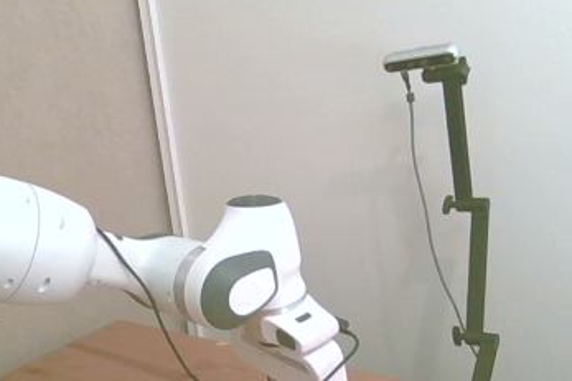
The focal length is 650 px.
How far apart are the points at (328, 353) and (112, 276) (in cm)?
26.9
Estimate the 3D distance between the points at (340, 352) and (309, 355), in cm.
4.2
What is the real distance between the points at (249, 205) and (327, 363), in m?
0.208
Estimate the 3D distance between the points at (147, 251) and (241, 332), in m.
0.203
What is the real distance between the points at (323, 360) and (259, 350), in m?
0.124
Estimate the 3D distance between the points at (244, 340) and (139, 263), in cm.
21.1
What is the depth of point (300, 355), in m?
0.769
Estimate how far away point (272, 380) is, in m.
0.881
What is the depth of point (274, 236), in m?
0.751
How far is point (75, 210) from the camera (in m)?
0.571
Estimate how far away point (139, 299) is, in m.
0.793
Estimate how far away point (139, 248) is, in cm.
76.8
